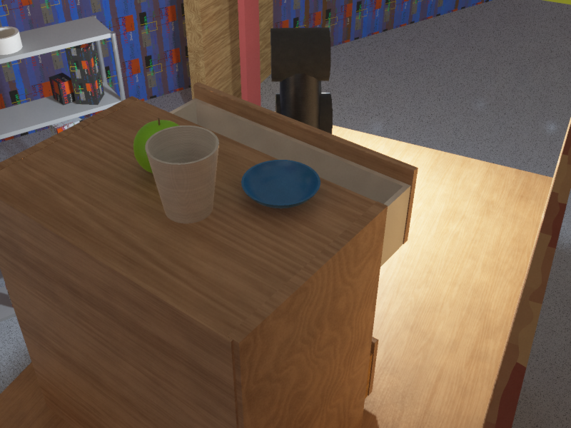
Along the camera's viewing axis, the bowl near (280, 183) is 36.3 inches out.
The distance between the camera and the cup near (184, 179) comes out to 31.8 inches.
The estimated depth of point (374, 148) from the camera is 75.0 inches.
